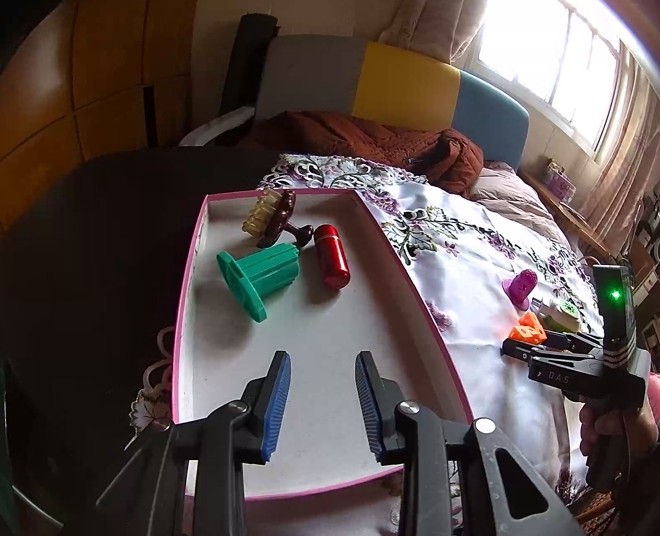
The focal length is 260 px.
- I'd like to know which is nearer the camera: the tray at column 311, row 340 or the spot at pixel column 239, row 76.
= tray at column 311, row 340
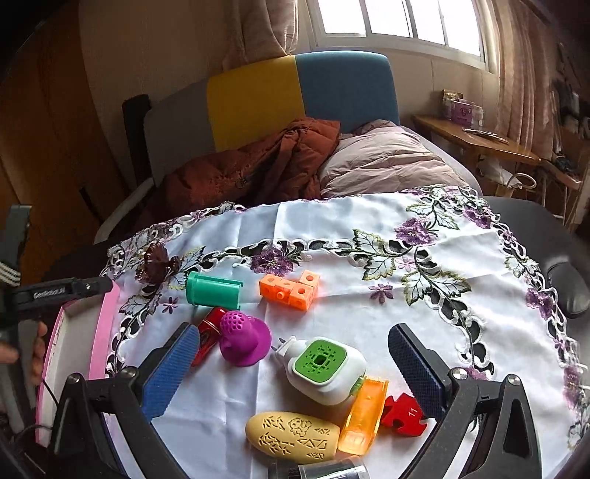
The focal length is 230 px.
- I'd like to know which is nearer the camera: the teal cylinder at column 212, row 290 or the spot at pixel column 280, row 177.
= teal cylinder at column 212, row 290
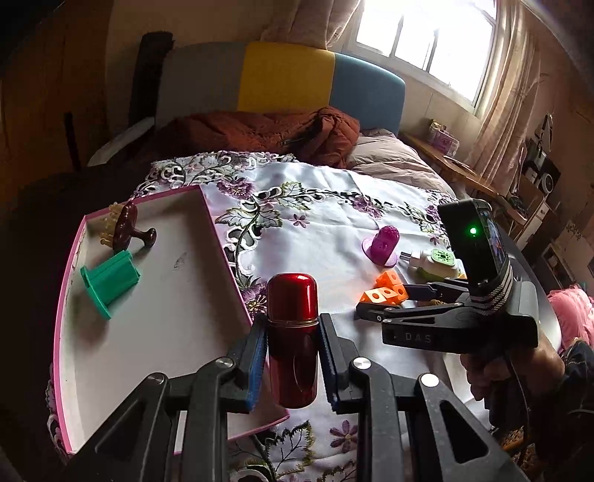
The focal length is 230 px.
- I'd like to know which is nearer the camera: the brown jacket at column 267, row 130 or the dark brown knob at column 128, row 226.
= dark brown knob
